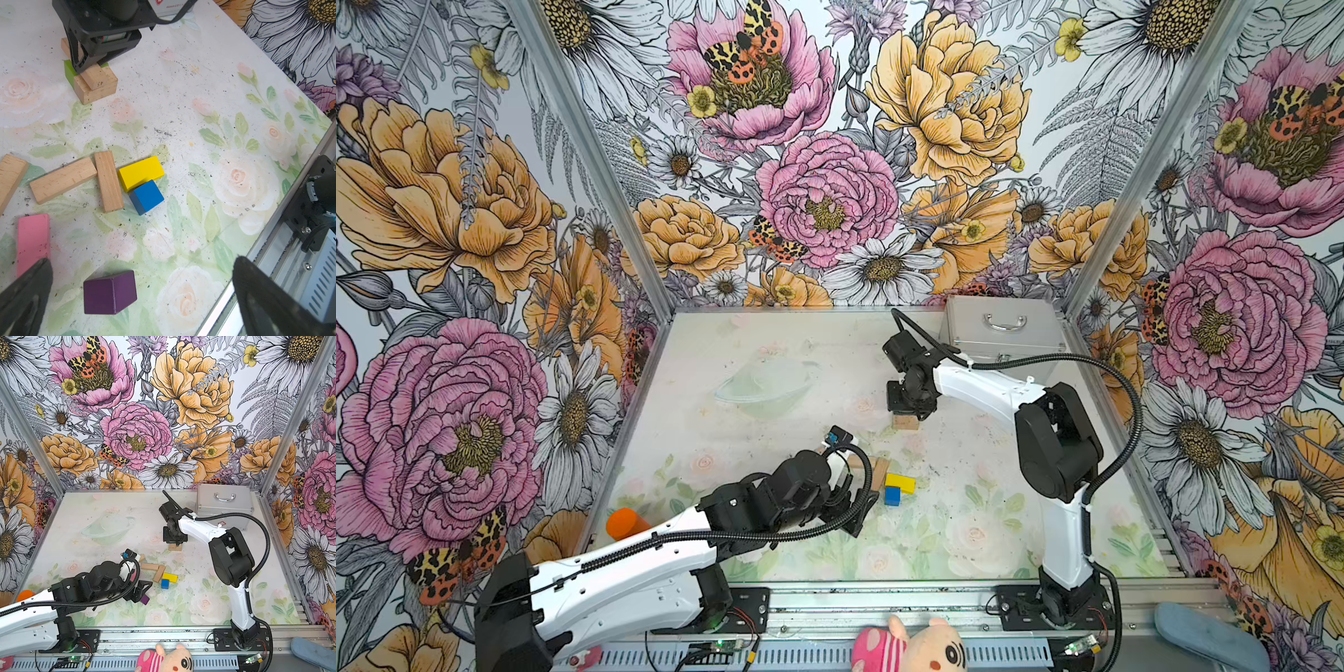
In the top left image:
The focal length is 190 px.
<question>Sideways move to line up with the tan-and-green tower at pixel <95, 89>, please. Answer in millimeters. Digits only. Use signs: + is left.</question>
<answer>+67</answer>
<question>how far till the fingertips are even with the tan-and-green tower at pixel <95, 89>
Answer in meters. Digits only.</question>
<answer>0.229</answer>
